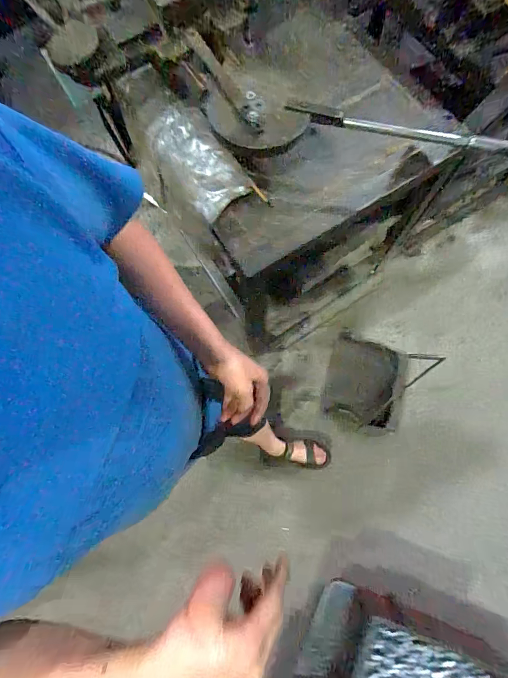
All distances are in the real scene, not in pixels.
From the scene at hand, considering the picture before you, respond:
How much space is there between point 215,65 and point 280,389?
3.376ft

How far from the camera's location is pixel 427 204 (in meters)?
1.19

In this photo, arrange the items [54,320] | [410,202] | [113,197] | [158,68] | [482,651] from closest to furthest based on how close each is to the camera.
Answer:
1. [113,197]
2. [54,320]
3. [158,68]
4. [482,651]
5. [410,202]

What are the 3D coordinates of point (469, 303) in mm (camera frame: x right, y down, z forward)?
(858, -140, 1398)

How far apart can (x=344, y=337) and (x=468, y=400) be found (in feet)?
1.63

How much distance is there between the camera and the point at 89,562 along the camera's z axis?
1163 mm

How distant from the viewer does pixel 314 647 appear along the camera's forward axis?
94.9cm

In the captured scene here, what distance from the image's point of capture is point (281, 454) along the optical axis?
119.1cm

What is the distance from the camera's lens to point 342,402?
52.77 inches

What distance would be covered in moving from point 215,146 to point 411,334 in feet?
3.44

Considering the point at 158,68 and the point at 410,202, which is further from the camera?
the point at 410,202

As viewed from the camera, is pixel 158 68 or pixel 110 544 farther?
pixel 110 544

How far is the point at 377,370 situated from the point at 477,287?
1.753ft

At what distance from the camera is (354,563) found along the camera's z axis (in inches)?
47.69

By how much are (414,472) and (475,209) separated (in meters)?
1.08

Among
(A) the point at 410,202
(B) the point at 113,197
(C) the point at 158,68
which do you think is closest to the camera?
(B) the point at 113,197

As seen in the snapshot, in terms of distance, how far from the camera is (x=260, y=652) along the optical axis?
0.28 meters

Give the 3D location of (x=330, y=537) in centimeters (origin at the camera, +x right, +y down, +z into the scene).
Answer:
(27.3, 70.3, 124.5)

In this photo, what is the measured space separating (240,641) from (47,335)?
1.079 ft

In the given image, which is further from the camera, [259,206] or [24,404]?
[259,206]

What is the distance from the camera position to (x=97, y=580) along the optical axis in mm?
1113

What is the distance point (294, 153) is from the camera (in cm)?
70.8

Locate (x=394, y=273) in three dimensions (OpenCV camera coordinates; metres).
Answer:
(0.605, -0.280, 1.511)
